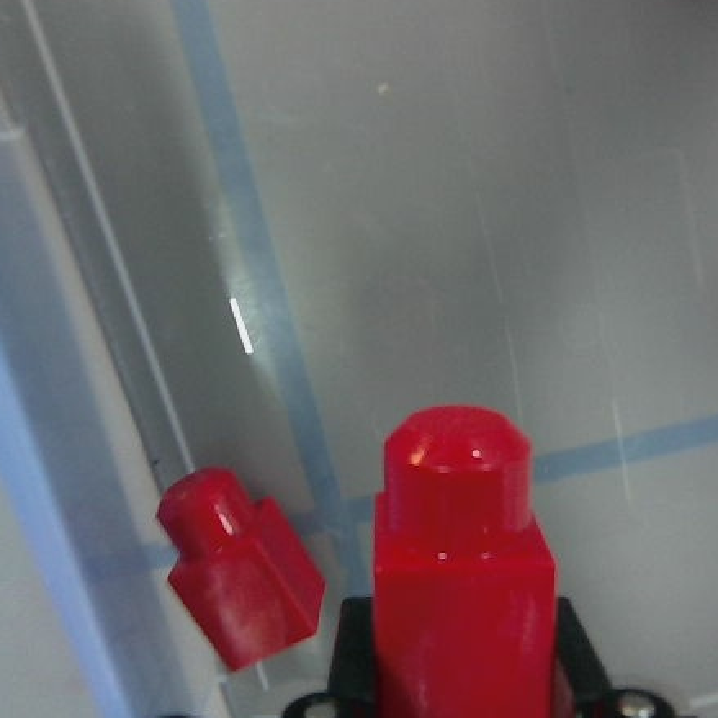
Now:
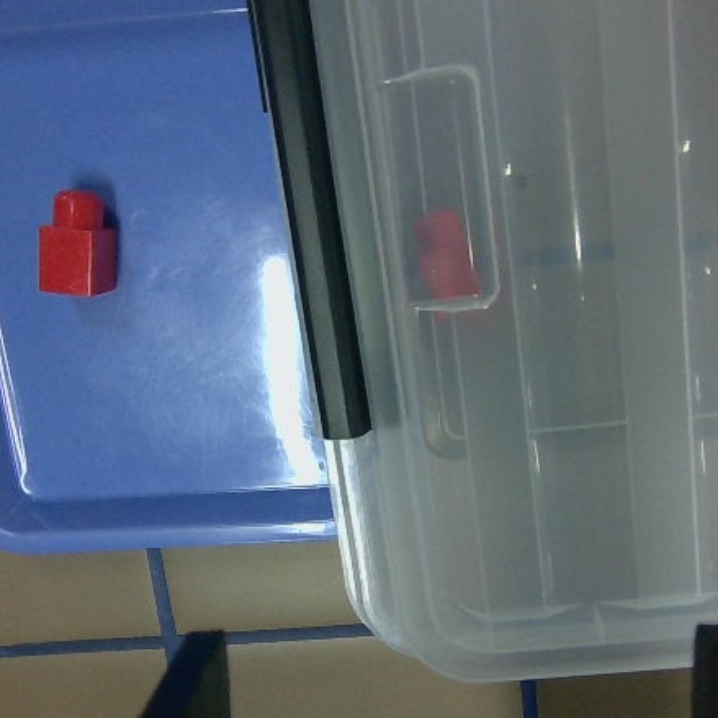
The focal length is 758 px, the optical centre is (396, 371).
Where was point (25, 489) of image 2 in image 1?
out of view
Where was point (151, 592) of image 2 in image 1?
out of view
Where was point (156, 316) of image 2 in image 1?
out of view
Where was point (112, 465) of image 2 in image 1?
out of view
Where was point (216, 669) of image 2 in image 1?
on the gripper
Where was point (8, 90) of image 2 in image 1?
out of view
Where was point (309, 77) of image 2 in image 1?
out of view
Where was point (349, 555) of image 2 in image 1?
out of view
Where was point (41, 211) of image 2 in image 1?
out of view
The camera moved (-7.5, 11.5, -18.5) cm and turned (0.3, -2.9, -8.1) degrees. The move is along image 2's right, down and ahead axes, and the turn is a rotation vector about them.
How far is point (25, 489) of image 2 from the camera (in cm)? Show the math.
Match in image 1: out of view, so can't triangulate
Depth by eye ≈ 48.8 cm
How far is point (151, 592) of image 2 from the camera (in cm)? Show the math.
Match in image 1: out of view, so can't triangulate
Depth by eye ≈ 50.5 cm
